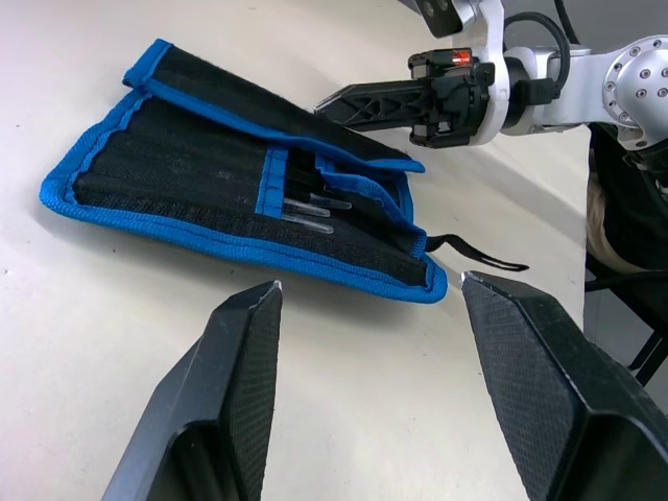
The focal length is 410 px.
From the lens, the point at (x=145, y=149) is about 185 millimetres away.
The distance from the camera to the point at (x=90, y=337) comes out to 127 millimetres.
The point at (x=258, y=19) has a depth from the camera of 359 millimetres.
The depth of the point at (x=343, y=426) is 145 millimetres.
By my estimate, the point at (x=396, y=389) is 165 millimetres from the camera.
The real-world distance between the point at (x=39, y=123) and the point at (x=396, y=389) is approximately 185 millimetres.
